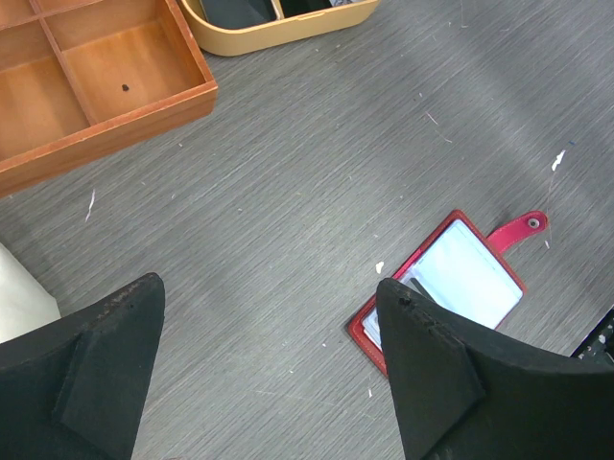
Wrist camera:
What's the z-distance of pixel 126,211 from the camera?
About 307mm from the camera.

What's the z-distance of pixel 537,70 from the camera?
About 451mm from the camera.

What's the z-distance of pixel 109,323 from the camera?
About 96mm from the camera.

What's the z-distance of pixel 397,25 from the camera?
About 404mm from the camera.

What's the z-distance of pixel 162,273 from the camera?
About 311mm from the camera.

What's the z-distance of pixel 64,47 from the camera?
About 298mm from the camera.

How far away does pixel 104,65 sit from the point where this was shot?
Roughly 310mm.

